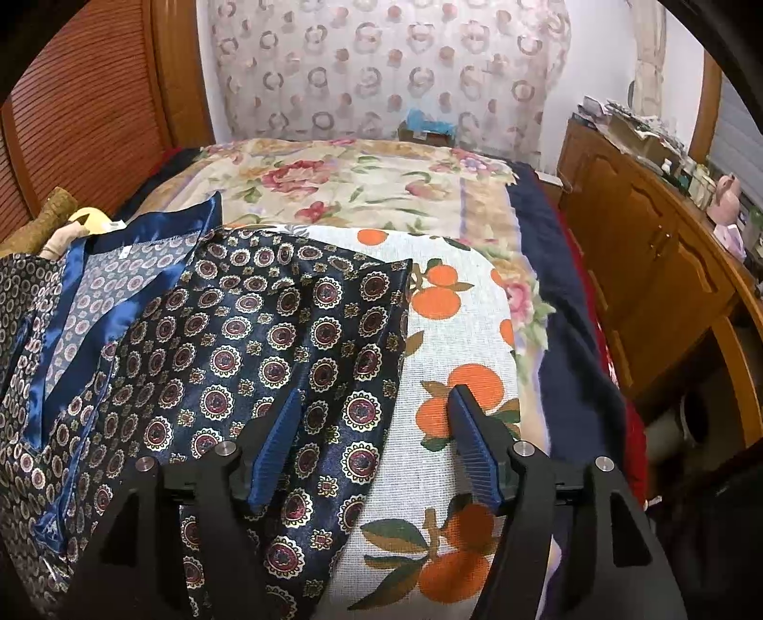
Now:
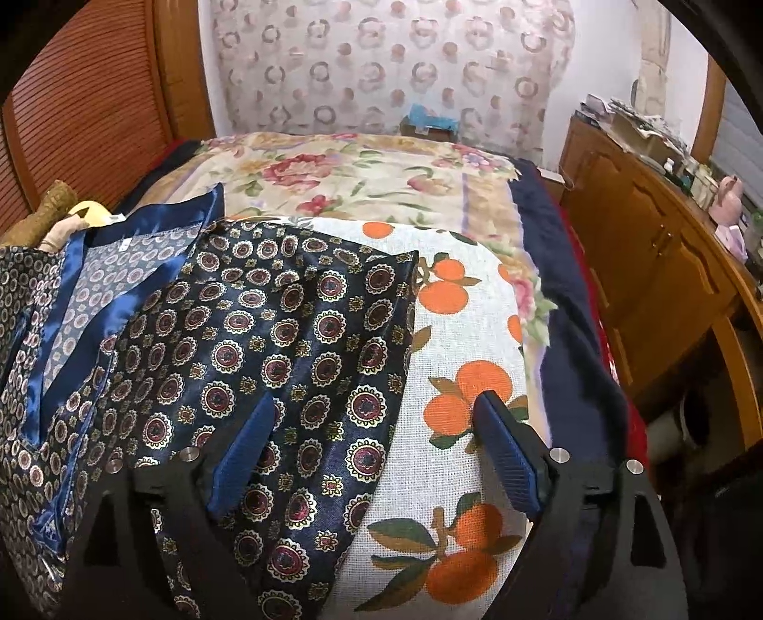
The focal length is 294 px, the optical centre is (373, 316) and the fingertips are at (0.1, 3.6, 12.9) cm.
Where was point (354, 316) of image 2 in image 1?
[349, 322]
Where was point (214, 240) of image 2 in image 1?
[212, 248]
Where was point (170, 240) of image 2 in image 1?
[169, 248]
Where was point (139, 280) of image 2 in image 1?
[139, 287]
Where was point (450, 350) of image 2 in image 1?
[442, 354]
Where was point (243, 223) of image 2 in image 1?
[241, 231]
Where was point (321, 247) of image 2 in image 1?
[316, 254]
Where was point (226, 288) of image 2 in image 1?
[224, 294]
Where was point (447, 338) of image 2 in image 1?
[439, 342]
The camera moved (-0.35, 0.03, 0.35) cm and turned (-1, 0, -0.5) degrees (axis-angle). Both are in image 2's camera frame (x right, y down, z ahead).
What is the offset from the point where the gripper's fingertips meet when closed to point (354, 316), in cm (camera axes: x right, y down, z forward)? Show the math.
Same point in image 1: (349, 322)
Lens distortion: small
Without the rotation = (349, 322) rotated by (1, 0, 0.5) degrees = (349, 317)
Shift in x = 349 − 354 = -5 px, too small to triangulate
Depth ≈ 12.9 cm
Right of the camera = (x − centre x) × depth ÷ focal length = (354 − 373) × 12.9 ÷ 294 = -0.8 cm
Down from the camera = (y − centre y) × depth ÷ focal length = (316 − 316) × 12.9 ÷ 294 = 0.0 cm
From the fingertips = (right, down, depth) − fingertips = (-0.8, 0.0, 12.9) − (0.1, 3.6, 12.9) = (-0.9, -3.6, 0.0) cm
Between the fingers? no
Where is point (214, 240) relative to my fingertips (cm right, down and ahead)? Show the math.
Same point in image 1: (212, 248)
Lens distortion: too large to triangulate
Depth ≈ 16.4 cm
Right of the camera ≈ -10.2 cm
Down from the camera ≈ -4.9 cm
From the fingertips = (right, down, depth) − fingertips = (-10.2, -4.9, 16.4) − (0.1, 3.6, 12.9) = (-10.3, -8.5, 3.5) cm
Between the fingers? no
